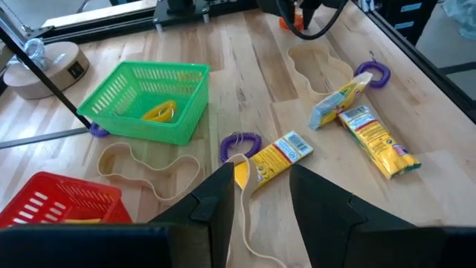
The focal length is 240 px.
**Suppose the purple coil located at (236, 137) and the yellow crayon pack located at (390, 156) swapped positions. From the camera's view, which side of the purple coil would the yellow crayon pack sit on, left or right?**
left

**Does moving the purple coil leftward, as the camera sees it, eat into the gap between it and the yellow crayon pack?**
no

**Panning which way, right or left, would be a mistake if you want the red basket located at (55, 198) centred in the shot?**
right

